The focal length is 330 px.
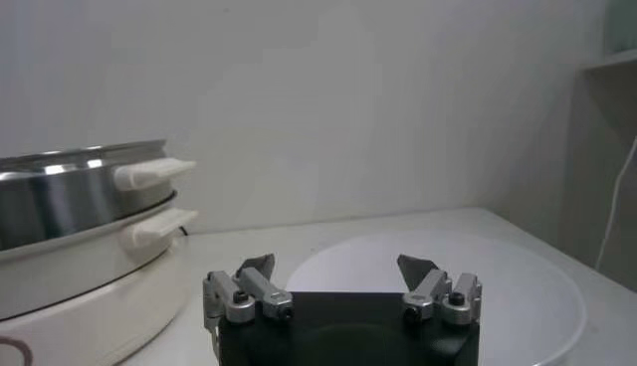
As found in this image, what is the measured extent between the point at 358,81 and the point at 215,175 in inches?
14.40

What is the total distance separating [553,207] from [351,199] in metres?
0.467

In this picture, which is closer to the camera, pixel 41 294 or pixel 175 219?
pixel 41 294

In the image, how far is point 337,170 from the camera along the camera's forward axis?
2.316ft

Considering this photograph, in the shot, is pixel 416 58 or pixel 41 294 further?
pixel 416 58

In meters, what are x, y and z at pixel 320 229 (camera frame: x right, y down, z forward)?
(-0.003, 0.095, 0.690)

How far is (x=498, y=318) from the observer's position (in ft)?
1.105

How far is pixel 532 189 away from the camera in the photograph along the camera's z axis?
729 mm

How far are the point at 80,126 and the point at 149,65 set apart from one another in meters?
0.212

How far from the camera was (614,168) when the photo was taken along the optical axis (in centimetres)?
72.5

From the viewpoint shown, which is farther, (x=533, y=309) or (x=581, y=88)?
(x=581, y=88)

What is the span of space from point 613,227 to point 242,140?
831 millimetres

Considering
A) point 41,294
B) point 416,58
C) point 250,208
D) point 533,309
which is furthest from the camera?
point 250,208

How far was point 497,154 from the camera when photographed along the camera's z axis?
0.709 m

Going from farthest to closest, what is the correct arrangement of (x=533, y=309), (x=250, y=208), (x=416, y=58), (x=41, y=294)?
(x=250, y=208) > (x=416, y=58) > (x=533, y=309) > (x=41, y=294)

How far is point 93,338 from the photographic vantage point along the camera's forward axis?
11.85 inches

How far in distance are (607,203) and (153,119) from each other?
1037mm

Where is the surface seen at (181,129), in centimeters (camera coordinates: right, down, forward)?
(-30.4, -11.8, 70.2)

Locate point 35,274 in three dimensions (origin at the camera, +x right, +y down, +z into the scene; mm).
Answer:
(-240, 76, 271)

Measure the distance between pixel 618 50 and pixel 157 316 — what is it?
90.0 cm

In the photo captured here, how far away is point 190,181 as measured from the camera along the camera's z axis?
715mm

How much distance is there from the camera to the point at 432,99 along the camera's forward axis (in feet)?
2.222

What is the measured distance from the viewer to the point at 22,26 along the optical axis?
67.7 centimetres
